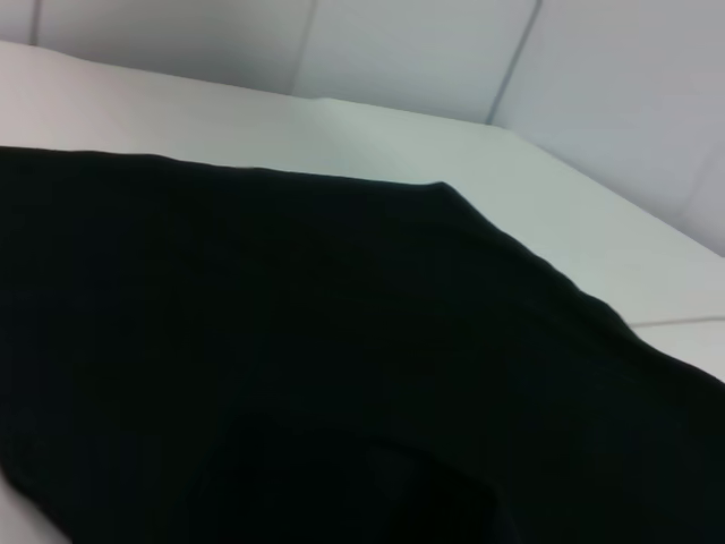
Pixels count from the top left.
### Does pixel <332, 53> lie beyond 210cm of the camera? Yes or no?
No

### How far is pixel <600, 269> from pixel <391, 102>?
51.9cm

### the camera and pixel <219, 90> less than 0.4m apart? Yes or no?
No

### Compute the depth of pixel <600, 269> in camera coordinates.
74.1cm

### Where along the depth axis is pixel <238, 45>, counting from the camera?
94.8cm

